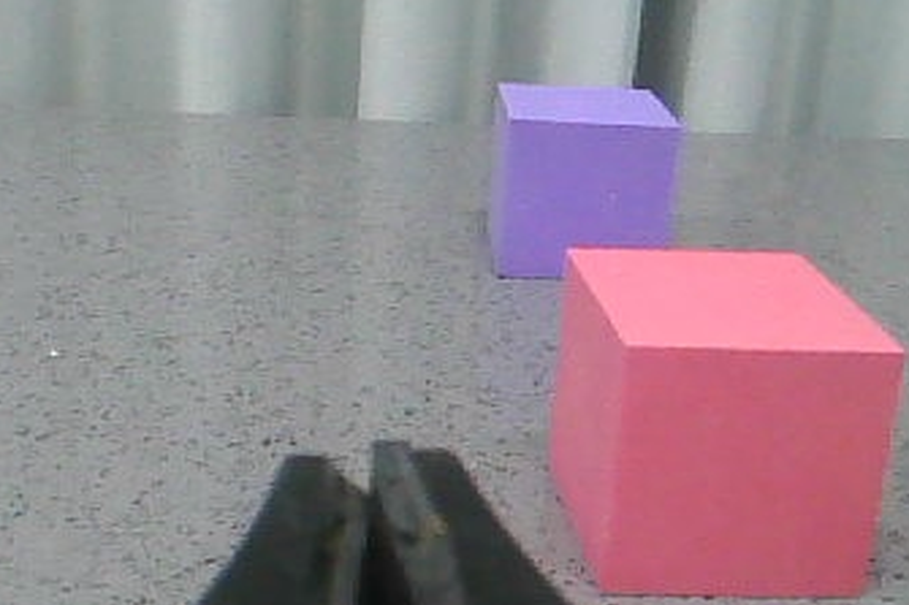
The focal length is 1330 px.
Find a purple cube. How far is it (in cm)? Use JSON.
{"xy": [587, 155], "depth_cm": 47.3}
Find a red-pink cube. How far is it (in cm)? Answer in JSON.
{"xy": [725, 386], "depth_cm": 28.3}
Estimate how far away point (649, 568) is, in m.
0.30
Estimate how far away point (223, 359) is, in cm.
40.9
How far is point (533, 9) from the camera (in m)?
0.72
